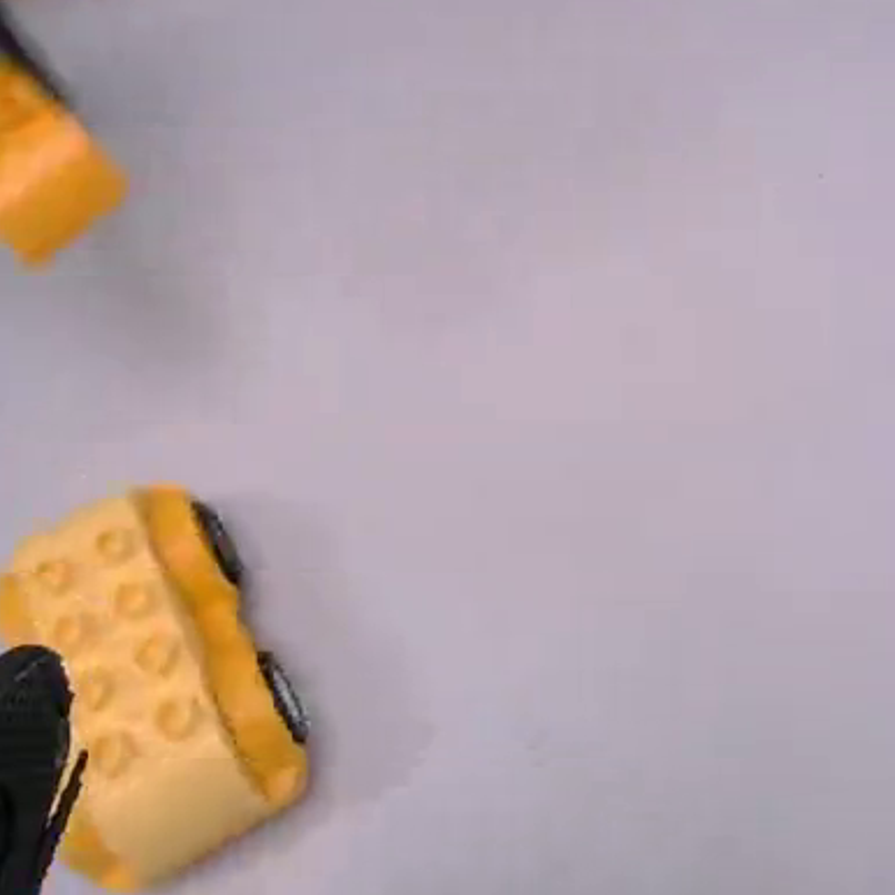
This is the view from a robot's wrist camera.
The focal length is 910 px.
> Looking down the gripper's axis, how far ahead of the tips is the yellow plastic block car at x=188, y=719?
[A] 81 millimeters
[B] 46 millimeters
A
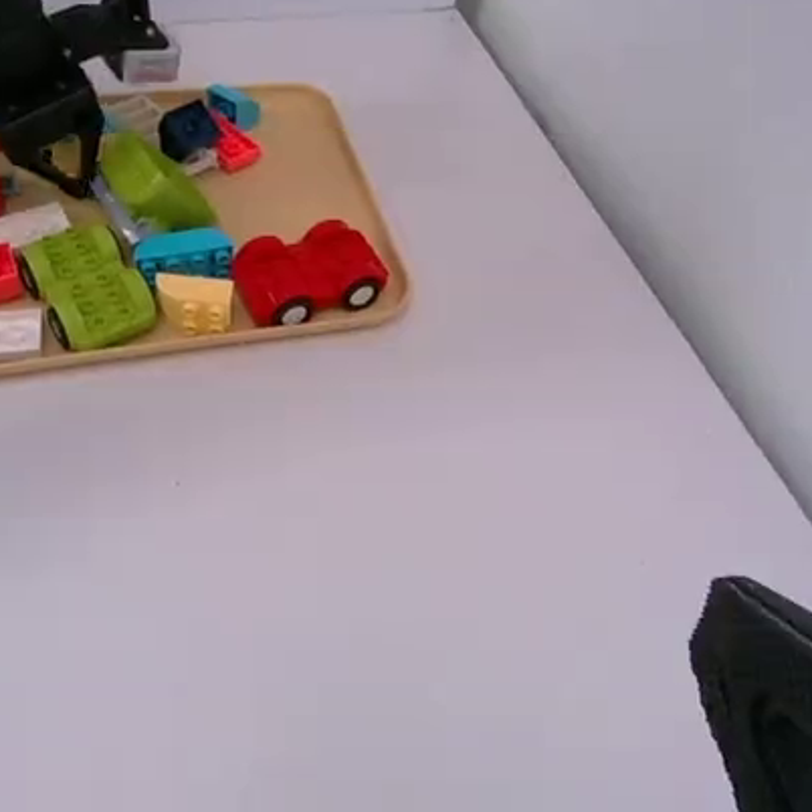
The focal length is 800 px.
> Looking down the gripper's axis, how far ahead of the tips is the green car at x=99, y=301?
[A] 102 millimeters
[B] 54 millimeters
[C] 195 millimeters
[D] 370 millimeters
D
